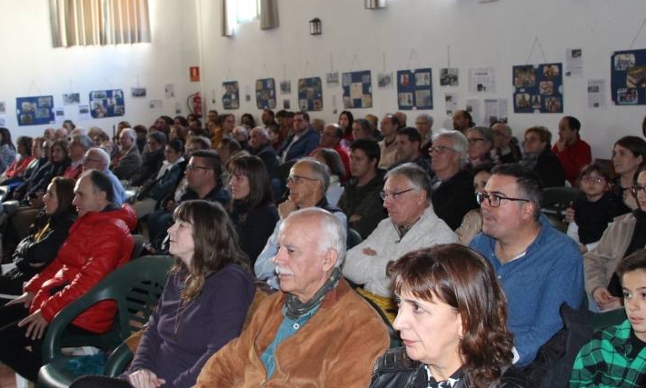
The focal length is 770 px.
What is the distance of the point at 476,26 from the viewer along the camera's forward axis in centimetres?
869

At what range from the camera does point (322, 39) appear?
11469mm

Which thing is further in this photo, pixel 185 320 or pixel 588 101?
pixel 588 101

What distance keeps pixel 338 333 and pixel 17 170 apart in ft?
29.9

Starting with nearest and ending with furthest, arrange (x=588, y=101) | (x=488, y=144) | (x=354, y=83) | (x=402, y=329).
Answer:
(x=402, y=329) < (x=488, y=144) < (x=588, y=101) < (x=354, y=83)

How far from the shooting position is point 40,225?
4.93m

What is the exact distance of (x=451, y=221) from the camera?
15.1ft

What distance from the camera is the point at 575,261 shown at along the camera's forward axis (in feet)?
9.38

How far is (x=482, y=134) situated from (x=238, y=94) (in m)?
8.01

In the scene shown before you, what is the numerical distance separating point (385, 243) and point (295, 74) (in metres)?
8.73

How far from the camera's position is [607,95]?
7463 millimetres

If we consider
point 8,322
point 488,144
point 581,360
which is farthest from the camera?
point 488,144

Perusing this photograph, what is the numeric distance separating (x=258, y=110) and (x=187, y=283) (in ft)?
34.1

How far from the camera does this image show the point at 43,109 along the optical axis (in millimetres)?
13531

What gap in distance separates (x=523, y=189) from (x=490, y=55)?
587 centimetres

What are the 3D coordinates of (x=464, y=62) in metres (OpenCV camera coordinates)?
(1.62, -1.51, 8.92)

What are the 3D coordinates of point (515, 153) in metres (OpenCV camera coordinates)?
(1.89, -0.40, 7.68)

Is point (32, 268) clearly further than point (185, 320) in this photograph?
Yes

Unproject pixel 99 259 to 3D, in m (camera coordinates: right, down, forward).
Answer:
(-1.16, 0.34, 3.94)

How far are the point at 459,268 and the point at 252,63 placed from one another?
11.8m

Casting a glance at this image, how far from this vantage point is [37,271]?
15.1ft

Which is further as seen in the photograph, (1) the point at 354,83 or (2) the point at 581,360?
(1) the point at 354,83

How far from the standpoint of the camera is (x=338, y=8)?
10995 mm
